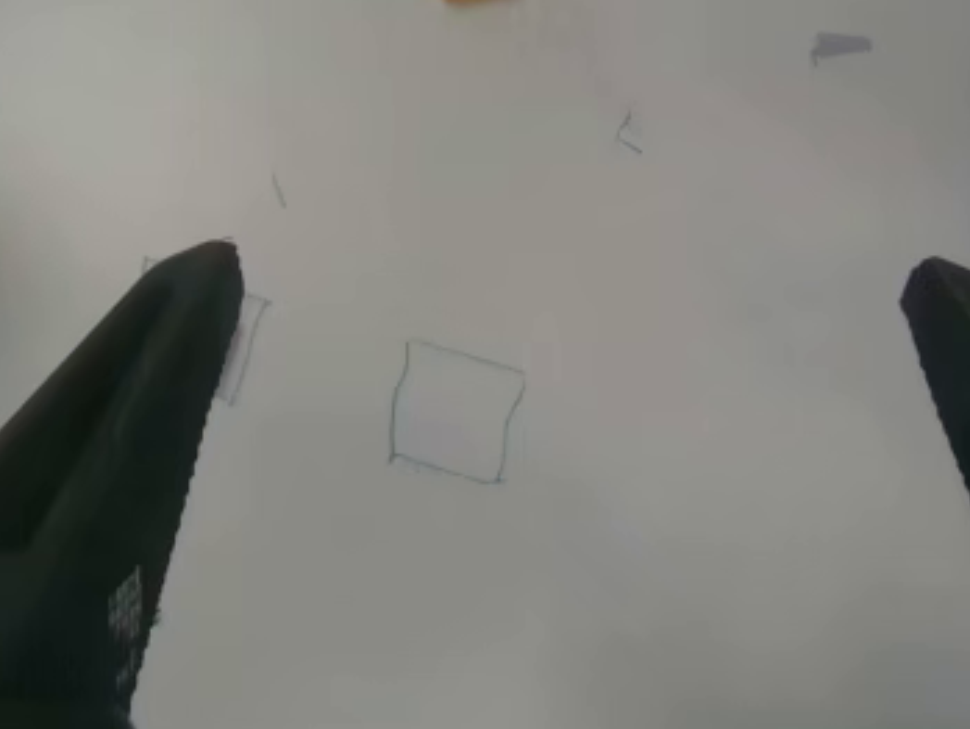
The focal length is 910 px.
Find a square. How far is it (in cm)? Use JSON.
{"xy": [457, 402], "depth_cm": 36.8}
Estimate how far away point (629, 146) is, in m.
0.386
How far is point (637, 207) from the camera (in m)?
0.383
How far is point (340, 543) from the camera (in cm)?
35.8
